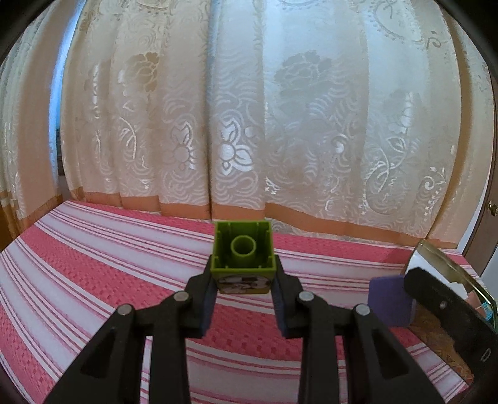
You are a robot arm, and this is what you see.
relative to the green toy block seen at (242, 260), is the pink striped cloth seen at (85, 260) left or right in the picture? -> left
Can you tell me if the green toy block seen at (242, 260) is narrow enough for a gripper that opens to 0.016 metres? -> Nope
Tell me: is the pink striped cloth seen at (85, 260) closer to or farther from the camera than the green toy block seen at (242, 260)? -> farther
